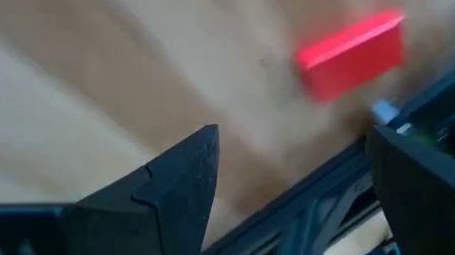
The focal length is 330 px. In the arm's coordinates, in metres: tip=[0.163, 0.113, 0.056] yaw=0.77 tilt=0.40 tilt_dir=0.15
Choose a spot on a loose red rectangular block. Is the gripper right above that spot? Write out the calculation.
Loose red rectangular block: at (352, 53)
Spot straight below the gripper: (240, 42)
Offset right in the picture ≈ 0.060 m
Offset up in the picture ≈ -0.012 m
Picture right, in the arm's axes = (cos(yaw), sin(yaw)) = (cos(0.77), sin(0.77)) = (0.718, 0.696)
Picture up, in the arm's axes = (-sin(yaw), cos(yaw)) = (-0.696, 0.718)
Move = offset right * picture right + offset up * picture up = 0.060 * (0.718, 0.696) + (-0.012) * (-0.696, 0.718) = (0.051, 0.033) m
New position = tip + move = (0.163, 0.113) + (0.051, 0.033) = (0.214, 0.146) m
Length of the move = sqrt(0.051^2 + 0.033^2) = 0.061 m
Lined up (within 0.02 m)? 0.061 >= 0.02, so no
